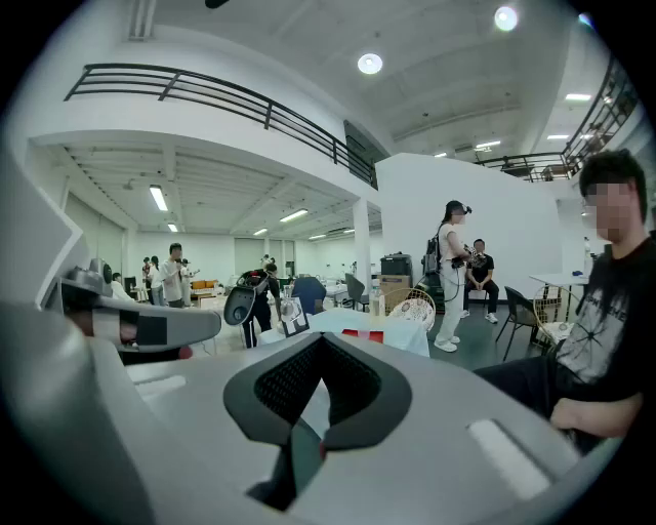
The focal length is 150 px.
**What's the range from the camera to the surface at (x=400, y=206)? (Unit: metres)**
about 3.215 m

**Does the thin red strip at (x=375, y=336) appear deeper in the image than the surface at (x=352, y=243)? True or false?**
false

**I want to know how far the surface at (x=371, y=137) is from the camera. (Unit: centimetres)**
about 393.0 cm

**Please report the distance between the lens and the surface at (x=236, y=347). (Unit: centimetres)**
about 177.3 cm

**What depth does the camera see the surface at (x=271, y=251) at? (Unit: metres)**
about 5.482 m

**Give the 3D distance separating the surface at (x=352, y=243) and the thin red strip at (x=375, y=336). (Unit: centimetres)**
about 568.4 cm

